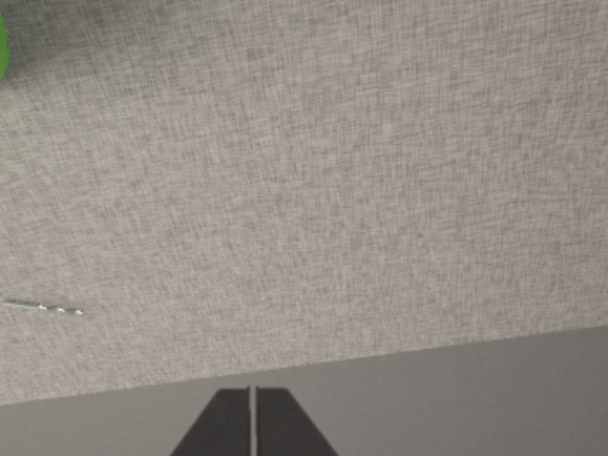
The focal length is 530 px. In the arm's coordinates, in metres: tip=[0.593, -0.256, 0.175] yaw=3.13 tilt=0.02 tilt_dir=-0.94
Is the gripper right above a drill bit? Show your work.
Drill bit: pixel (40, 307)
Spot straight below the gripper: (255, 55)
Error right in the picture ≈ -0.174 m
Error up in the picture ≈ -0.190 m
Picture right, in the arm's axes = (cos(yaw), sin(yaw)) = (cos(3.13), sin(3.13)) = (-1.000, 0.012)
Picture up, in the arm's axes = (-sin(yaw), cos(yaw)) = (-0.012, -1.000)
Move = error right × picture right + error up × picture up = -0.174 × (-1.000, 0.012) + (-0.190) × (-0.012, -1.000) = (0.176, 0.188) m
Target = tip + move = (0.593, -0.256) + (0.176, 0.188) = (0.769, -0.068) m
Length of the move = √(0.176² + 0.188²) = 0.258 m
Lined up (within 0.02 m)? 0.258 ≥ 0.02, so no
